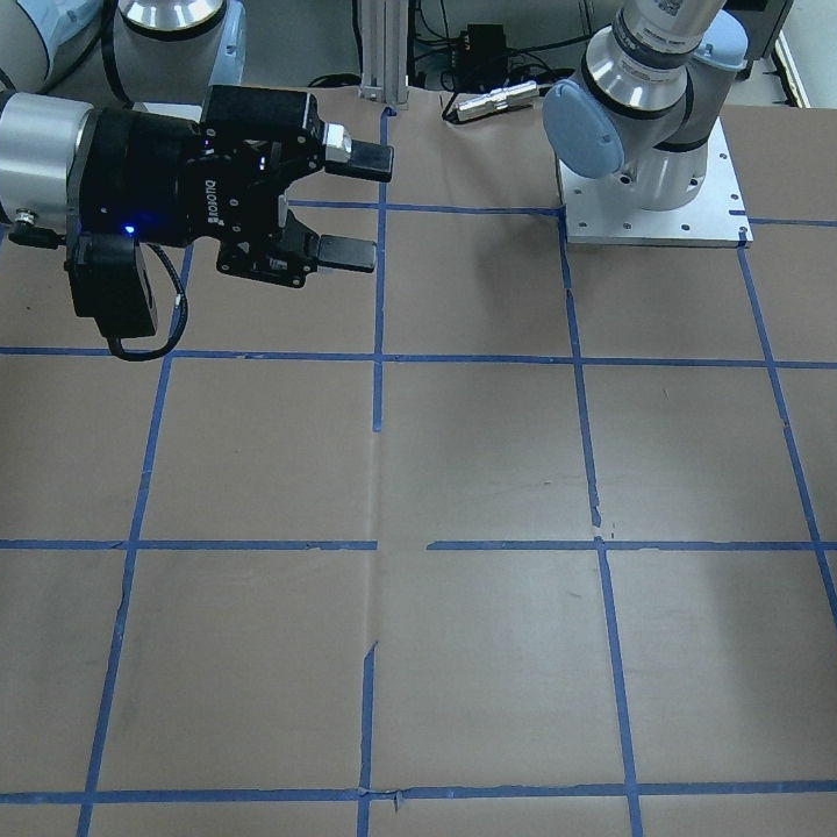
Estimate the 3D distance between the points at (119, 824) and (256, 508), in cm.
31.7
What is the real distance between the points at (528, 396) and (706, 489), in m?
0.23
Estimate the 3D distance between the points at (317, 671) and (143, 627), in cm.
17.9
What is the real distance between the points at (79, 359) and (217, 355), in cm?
15.8
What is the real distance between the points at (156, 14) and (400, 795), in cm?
83.1
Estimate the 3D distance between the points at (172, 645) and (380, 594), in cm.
20.8
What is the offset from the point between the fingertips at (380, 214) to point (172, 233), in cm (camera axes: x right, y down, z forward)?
-12.0, 1.9, -3.2
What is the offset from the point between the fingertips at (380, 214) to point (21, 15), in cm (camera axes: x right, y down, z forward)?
-22.9, -12.9, 0.8
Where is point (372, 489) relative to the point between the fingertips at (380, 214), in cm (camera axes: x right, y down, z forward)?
-3.6, 20.3, 37.4
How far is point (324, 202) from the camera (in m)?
1.09
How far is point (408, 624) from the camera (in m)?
0.81
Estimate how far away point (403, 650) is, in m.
0.80
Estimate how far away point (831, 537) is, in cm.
87.5
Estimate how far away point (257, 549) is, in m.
0.84
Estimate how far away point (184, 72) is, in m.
0.92
